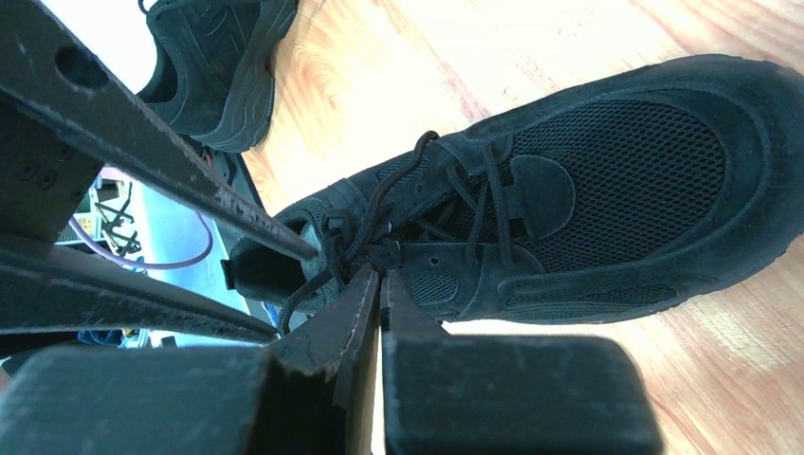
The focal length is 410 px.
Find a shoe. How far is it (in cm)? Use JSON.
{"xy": [610, 201], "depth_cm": 12.8}
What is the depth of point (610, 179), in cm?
12.7
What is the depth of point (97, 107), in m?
0.09
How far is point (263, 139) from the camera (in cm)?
45.1
